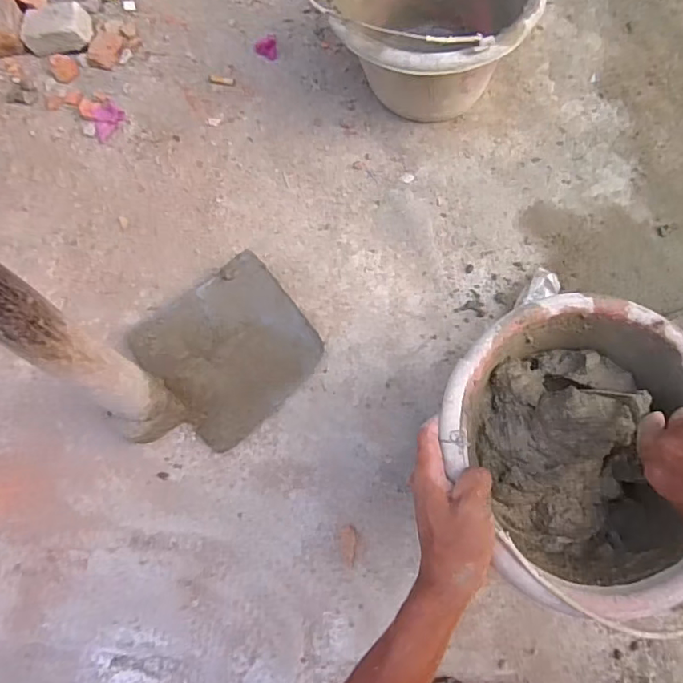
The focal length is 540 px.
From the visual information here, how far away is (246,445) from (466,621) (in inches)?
11.40

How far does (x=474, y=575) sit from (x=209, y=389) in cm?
35.3

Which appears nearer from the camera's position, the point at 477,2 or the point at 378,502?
the point at 378,502

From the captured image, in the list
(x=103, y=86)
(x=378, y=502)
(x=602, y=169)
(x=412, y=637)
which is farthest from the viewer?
(x=103, y=86)

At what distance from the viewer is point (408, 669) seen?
37.2 cm

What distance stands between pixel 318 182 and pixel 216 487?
14.89 inches

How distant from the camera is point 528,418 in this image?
17.92 inches

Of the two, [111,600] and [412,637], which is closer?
[412,637]

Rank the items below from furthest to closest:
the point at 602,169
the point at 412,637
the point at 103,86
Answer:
the point at 103,86 → the point at 602,169 → the point at 412,637

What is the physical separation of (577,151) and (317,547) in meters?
0.577

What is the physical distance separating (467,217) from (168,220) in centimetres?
36.6

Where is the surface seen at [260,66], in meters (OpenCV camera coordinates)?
(-0.103, -0.372, 0.738)

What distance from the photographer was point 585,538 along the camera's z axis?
18.45 inches

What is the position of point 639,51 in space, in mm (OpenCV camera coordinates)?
(425, -414, 698)

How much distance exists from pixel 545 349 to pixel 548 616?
27.0 cm

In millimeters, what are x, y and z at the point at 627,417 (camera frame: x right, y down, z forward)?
(249, 66, 436)

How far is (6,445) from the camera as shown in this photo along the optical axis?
0.635m

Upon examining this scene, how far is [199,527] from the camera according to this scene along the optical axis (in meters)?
0.592

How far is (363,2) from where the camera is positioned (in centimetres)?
65.2

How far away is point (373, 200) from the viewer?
2.189ft

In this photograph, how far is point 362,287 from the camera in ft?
2.084

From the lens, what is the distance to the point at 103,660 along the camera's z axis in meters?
0.576

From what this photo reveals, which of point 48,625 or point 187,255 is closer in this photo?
point 48,625
